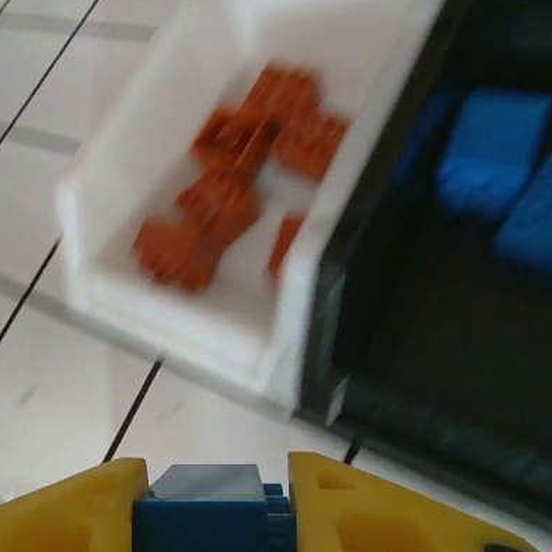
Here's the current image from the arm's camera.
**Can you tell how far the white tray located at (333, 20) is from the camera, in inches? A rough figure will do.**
10 in

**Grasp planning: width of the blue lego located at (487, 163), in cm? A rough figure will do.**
3 cm

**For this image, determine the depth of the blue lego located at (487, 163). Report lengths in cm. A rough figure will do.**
22 cm

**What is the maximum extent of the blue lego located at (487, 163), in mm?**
52 mm

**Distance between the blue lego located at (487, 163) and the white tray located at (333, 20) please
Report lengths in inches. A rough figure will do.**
4 in

